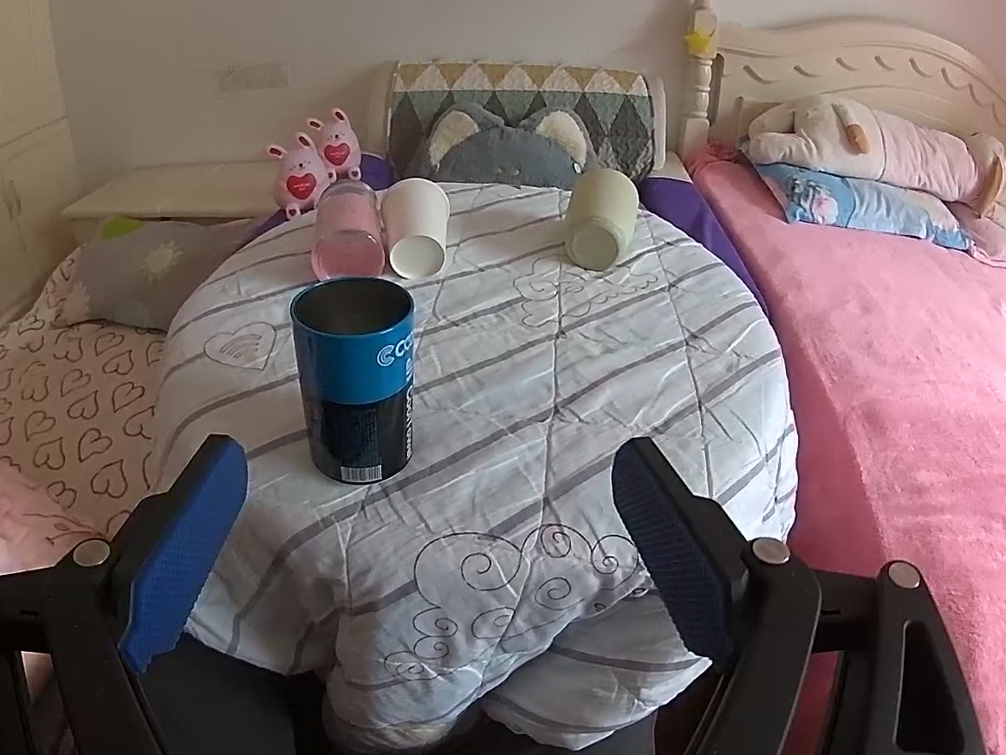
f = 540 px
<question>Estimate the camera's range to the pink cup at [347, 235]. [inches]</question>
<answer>18.8in</answer>
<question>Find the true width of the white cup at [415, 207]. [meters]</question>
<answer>0.059m</answer>
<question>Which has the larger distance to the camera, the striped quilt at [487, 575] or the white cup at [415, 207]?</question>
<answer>the white cup</answer>
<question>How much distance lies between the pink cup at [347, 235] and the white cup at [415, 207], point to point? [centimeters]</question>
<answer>8.0cm</answer>
